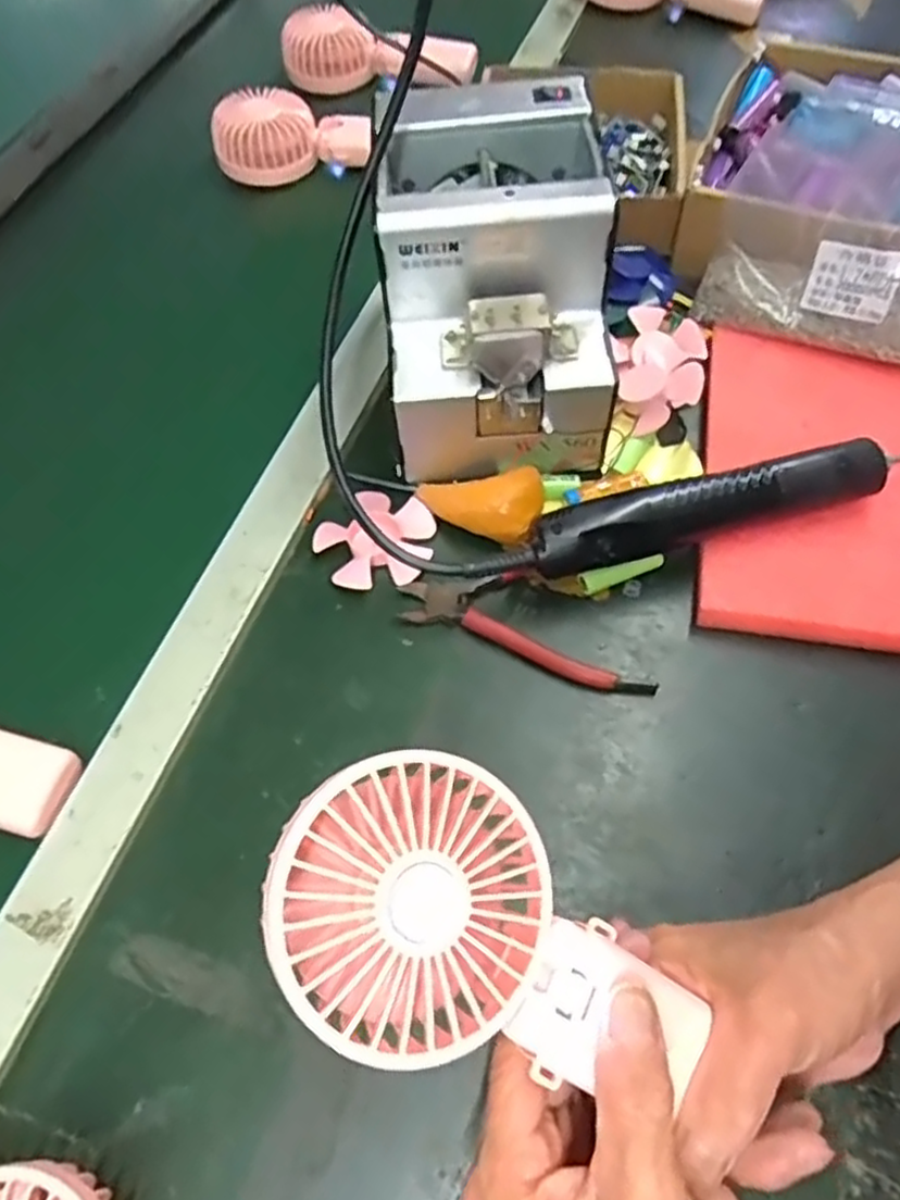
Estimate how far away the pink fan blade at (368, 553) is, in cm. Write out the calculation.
Edges: (312, 535), (434, 535)
Real size ≈ 7.4 cm
Size in the image = 434 - 312 = 122 px
Focal length ≈ 760 px
Distance from the camera = focal length × real size / size in the image = 760 × 7.4 / 122 = 46.1 cm
